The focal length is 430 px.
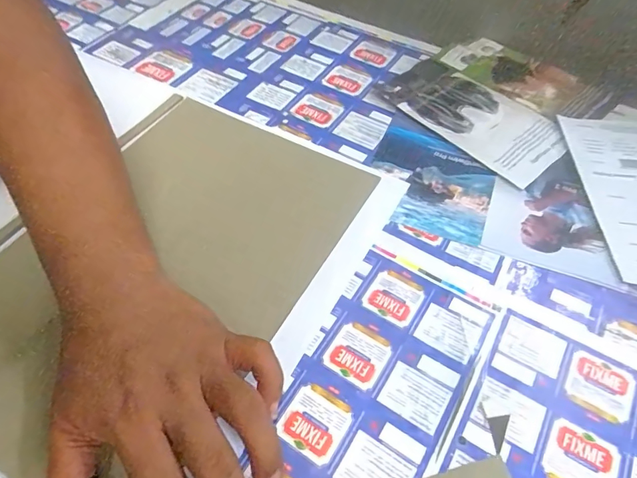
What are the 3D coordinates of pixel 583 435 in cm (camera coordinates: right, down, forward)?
(15.0, 11.2, 24.2)

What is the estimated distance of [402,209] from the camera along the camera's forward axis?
340 millimetres

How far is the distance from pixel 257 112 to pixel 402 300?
0.232 metres

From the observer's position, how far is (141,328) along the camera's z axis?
0.235m

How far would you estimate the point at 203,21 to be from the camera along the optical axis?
50.7 cm

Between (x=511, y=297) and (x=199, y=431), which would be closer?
(x=199, y=431)

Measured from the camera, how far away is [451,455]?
23.6 centimetres

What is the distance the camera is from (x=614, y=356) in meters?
0.270

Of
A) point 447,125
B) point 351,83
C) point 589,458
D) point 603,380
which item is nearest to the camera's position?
point 589,458

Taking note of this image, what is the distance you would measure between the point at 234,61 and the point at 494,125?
27.5 cm

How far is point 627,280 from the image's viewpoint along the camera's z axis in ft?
0.994

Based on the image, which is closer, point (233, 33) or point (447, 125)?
point (447, 125)

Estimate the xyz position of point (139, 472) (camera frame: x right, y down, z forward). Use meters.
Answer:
(-0.081, 0.106, 0.194)

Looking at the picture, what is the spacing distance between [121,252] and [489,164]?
0.296m

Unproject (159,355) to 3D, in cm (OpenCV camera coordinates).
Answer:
(-8.4, 6.1, 22.4)

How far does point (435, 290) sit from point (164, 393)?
0.609ft

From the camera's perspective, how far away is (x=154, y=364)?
0.220m

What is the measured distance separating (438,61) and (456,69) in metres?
0.022

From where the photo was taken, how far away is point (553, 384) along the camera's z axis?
260 millimetres

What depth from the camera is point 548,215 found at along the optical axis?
34.0 cm

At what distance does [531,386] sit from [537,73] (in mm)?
338

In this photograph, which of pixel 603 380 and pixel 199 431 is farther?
pixel 603 380

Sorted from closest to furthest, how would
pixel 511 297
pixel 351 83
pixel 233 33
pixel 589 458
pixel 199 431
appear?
pixel 199 431 → pixel 589 458 → pixel 511 297 → pixel 351 83 → pixel 233 33
